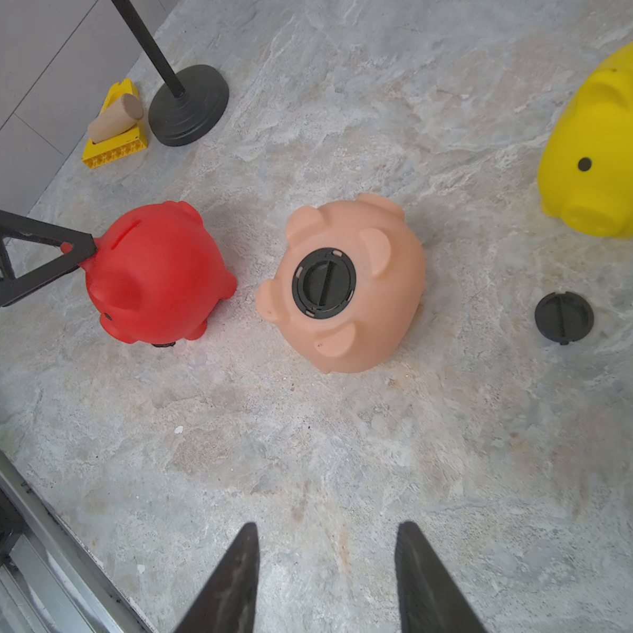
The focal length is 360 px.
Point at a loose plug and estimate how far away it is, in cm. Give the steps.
Location: (565, 318)
Edge pixels: (555, 292), (572, 342)
Size in pixels = sqrt((572 - 555)^2 + (342 - 292)^2) = 53 px
Actual size: about 3.7 cm
Distance = focal length * actual size / size in pixels = 360 * 3.7 / 53 = 25.1 cm
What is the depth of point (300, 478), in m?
0.289
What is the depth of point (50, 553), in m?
0.331
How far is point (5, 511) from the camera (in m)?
0.348
